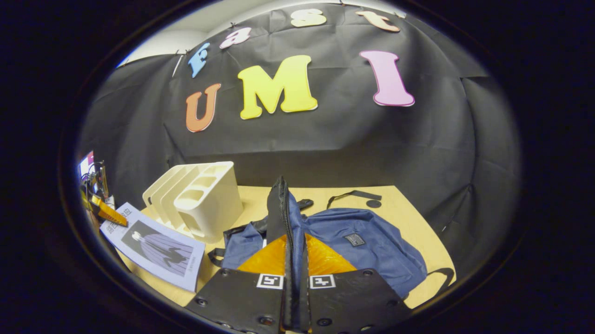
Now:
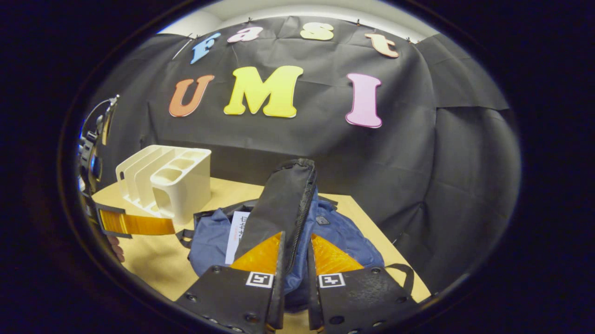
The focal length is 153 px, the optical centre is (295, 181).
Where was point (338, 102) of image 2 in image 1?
[360, 84]
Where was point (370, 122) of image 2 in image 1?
[401, 100]
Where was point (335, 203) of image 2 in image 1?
[378, 197]
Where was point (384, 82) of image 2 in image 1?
[400, 56]
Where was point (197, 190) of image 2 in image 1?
[226, 205]
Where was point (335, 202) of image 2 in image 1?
[378, 197]
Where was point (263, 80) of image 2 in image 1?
[271, 77]
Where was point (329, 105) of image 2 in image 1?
[352, 88]
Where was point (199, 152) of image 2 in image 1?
[222, 165]
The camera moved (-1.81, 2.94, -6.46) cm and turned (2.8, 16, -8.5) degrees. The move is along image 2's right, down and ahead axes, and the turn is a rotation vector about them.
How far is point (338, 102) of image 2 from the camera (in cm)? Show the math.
Match in image 1: (360, 84)
Lens distortion: too large to triangulate
Depth by eye ≈ 59.2 cm
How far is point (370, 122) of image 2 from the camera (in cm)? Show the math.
Match in image 1: (401, 100)
Lens distortion: too large to triangulate
Depth by eye ≈ 59.3 cm
